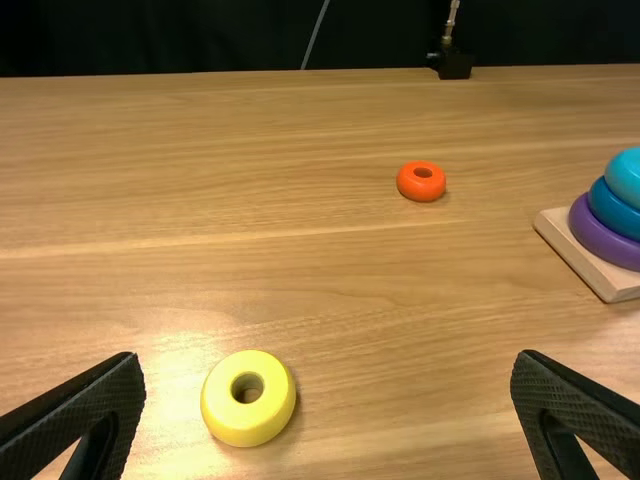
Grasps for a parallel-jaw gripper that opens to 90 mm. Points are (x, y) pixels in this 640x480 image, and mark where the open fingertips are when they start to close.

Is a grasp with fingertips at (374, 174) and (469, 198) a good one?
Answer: Yes

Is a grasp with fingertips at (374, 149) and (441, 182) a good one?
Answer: No

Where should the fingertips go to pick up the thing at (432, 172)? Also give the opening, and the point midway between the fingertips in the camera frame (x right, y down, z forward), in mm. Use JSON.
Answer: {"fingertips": [[384, 179], [456, 194]], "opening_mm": 66, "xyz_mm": [87, -46, 354]}

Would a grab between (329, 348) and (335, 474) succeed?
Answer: No

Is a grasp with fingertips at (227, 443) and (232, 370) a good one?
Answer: No

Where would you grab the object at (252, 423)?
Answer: [[181, 427], [313, 383]]

